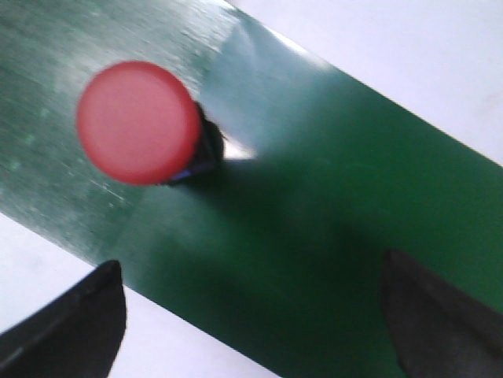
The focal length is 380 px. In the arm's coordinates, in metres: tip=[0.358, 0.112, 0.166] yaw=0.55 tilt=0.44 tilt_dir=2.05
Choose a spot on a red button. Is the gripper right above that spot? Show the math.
Red button: at (138, 122)
Spot straight below the gripper: (250, 256)
Gap right in the picture ≈ -0.029 m
Gap up in the picture ≈ 0.045 m
Picture right, in the arm's axes = (cos(yaw), sin(yaw)) = (cos(0.55), sin(0.55)) = (0.853, 0.523)
Picture up, in the arm's axes = (-sin(yaw), cos(yaw)) = (-0.523, 0.853)
Move = gap right × picture right + gap up × picture up = -0.029 × (0.853, 0.523) + 0.045 × (-0.523, 0.853) = (-0.048, 0.023) m
Target = tip + move = (0.358, 0.112) + (-0.048, 0.023) = (0.310, 0.135) m
Length of the move = √((-0.048)² + 0.023²) = 0.053 m
Lined up (within 0.02 m)? 0.053 ≥ 0.02, so no
